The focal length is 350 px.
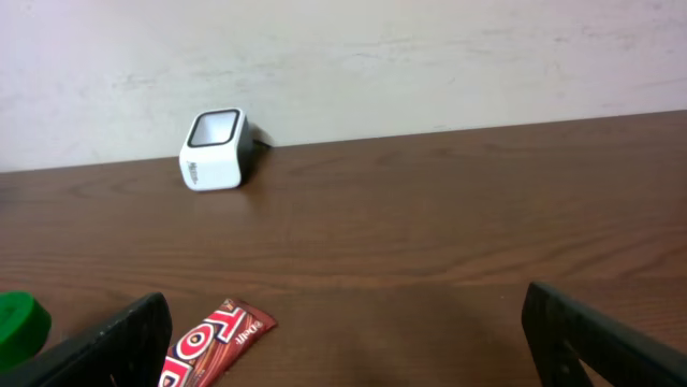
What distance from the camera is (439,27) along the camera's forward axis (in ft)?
1.609

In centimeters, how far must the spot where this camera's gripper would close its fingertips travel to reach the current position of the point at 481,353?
20.3

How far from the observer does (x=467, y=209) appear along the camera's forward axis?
39.4 centimetres

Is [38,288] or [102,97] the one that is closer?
[38,288]

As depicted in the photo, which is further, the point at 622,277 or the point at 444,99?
the point at 444,99

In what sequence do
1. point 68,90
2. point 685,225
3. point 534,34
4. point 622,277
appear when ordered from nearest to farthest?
point 622,277, point 685,225, point 534,34, point 68,90

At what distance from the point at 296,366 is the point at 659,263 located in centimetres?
31.4

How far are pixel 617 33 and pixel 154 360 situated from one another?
0.635 metres

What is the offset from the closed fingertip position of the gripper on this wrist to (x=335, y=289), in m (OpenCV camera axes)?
(-0.004, 0.055, 0.226)

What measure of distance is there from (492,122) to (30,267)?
0.661 meters

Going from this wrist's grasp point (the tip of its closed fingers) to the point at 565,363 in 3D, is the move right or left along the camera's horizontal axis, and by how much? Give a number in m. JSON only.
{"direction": "right", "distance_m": 0.052}

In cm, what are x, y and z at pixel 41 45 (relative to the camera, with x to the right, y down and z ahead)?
(-47.9, -23.4, 55.3)

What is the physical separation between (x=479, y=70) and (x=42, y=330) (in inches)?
22.37

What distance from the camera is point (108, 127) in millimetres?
618

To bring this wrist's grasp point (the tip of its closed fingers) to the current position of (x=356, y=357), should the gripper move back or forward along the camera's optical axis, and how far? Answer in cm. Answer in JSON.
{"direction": "forward", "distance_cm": 16.7}

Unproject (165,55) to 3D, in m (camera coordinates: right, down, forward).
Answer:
(-0.275, -0.215, 0.544)

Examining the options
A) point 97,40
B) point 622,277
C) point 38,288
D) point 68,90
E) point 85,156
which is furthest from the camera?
point 85,156

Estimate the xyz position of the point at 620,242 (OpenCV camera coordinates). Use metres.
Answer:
(0.260, 0.047, 0.320)

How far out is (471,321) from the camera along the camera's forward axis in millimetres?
273

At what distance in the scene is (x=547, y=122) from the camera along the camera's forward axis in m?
0.548

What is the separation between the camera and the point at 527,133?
1.720 ft

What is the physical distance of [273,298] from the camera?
322mm

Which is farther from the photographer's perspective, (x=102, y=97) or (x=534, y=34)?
(x=102, y=97)

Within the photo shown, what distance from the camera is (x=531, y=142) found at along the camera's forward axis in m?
0.500

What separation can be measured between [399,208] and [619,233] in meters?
0.215

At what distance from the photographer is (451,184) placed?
1.445 feet

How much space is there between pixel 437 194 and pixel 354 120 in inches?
8.35
